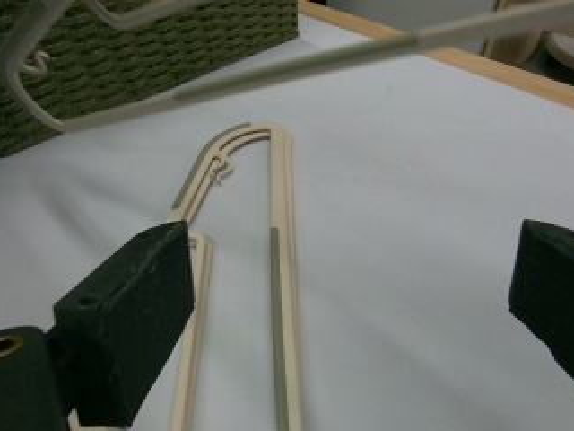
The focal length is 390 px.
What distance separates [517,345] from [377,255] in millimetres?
98

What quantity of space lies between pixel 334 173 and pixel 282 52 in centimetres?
24.3

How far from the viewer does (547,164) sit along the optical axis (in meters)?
0.32

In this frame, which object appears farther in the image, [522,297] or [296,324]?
[296,324]

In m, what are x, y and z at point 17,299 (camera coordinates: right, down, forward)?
(-0.170, 0.053, 0.259)

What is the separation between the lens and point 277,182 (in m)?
0.32

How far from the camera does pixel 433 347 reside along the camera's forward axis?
0.702 feet

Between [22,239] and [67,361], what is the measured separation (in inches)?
10.87

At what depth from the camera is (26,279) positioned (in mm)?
269

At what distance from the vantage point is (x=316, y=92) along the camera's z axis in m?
0.42

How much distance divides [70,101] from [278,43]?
0.26 m

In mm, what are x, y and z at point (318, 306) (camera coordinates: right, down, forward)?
(20, 56, 239)

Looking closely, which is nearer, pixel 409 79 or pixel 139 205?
pixel 139 205

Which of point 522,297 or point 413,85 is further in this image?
point 413,85

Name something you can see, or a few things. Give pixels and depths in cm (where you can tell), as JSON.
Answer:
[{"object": "basket", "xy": [115, 54], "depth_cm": 38.2}, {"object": "held hanger", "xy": [314, 61]}]

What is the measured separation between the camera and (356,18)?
1.916 feet

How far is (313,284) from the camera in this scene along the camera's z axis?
25.0 centimetres

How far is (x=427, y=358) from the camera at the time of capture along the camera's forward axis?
0.21m
